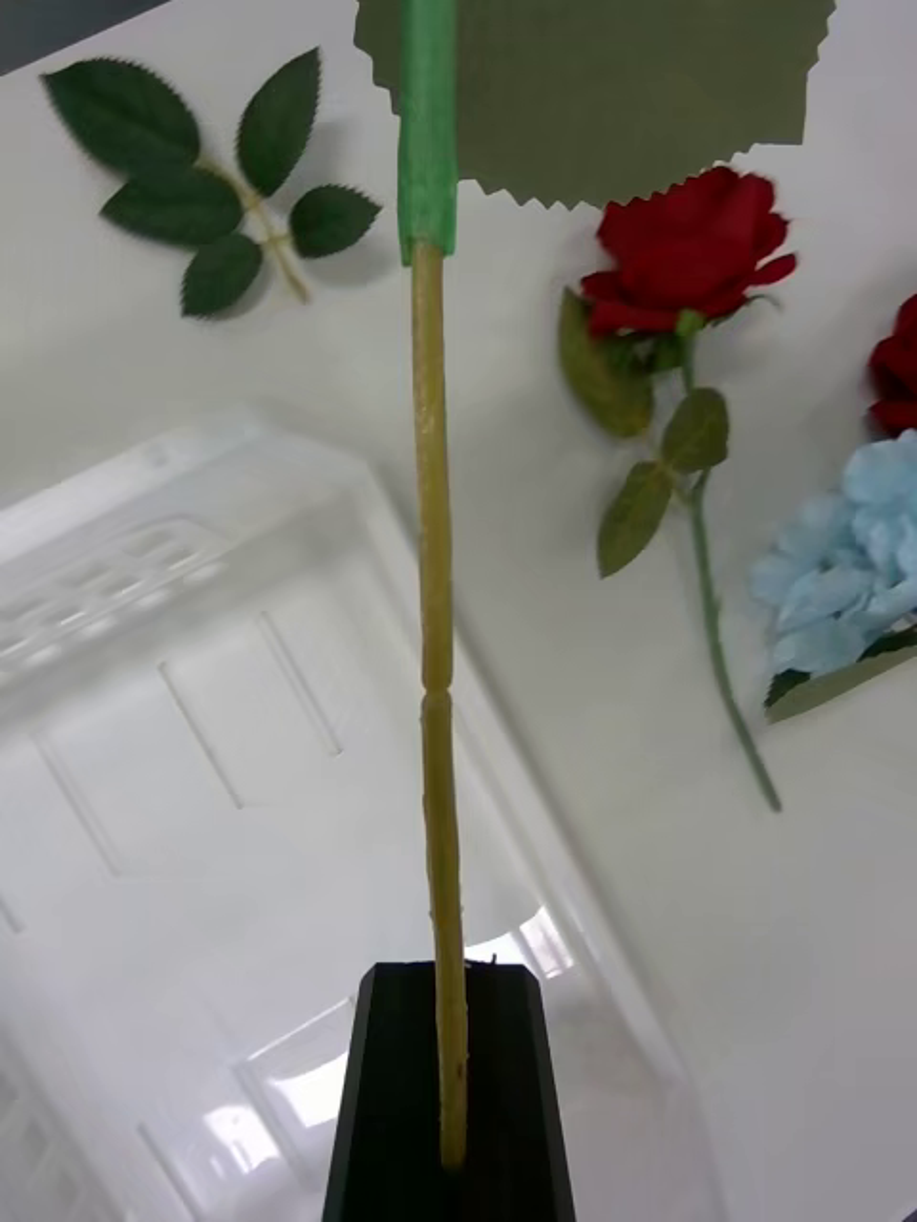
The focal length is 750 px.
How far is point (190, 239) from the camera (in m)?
0.34
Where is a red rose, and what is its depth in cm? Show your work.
Pixel: (707, 243)
Edges: (584, 288), (784, 219)
Size in pixels = sqrt((784 - 584)^2 + (288 - 219)^2) = 212 px
Physical size: about 8.5 cm
Depth = focal length * physical size / size in pixels = 750 * 8.5 / 212 = 30.1 cm
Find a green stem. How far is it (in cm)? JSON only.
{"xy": [711, 608], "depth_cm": 38.5}
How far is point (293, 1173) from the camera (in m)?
0.34
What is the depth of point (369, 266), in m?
0.35
